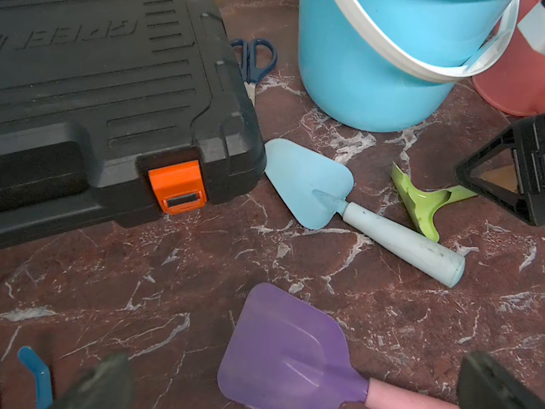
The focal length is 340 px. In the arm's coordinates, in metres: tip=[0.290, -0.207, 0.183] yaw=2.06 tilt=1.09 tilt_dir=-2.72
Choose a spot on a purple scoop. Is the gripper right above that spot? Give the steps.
Purple scoop: at (286, 371)
Where the gripper would land: (263, 404)
Offset right in the picture ≈ 0.016 m
Offset up in the picture ≈ 0.019 m
Picture right, in the arm's axes = (cos(yaw), sin(yaw)) = (cos(2.06), sin(2.06)) = (-0.470, 0.883)
Picture up, in the arm's axes = (-sin(yaw), cos(yaw)) = (-0.883, -0.470)
Move = offset right × picture right + offset up × picture up = 0.016 × (-0.470, 0.883) + 0.019 × (-0.883, -0.470) = (-0.024, 0.005) m
New position = tip + move = (0.290, -0.207) + (-0.024, 0.005) = (0.266, -0.202) m
Length of the move = √((-0.024)² + 0.005²) = 0.025 m
Lined up (within 0.02 m)? 0.025 ≥ 0.02, so no
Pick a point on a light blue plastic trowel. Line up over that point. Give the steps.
Light blue plastic trowel: at (310, 180)
Where the gripper would land: (263, 404)
Offset right in the picture ≈ 0.037 m
Offset up in the picture ≈ 0.172 m
Picture right, in the arm's axes = (cos(yaw), sin(yaw)) = (cos(2.06), sin(2.06)) = (-0.470, 0.883)
Picture up, in the arm's axes = (-sin(yaw), cos(yaw)) = (-0.883, -0.470)
Move = offset right × picture right + offset up × picture up = 0.037 × (-0.470, 0.883) + 0.172 × (-0.883, -0.470) = (-0.169, -0.048) m
New position = tip + move = (0.290, -0.207) + (-0.169, -0.048) = (0.121, -0.255) m
Length of the move = √((-0.169)² + (-0.048)²) = 0.176 m
Lined up already (within 0.02 m)? 0.176 ≥ 0.02, so no
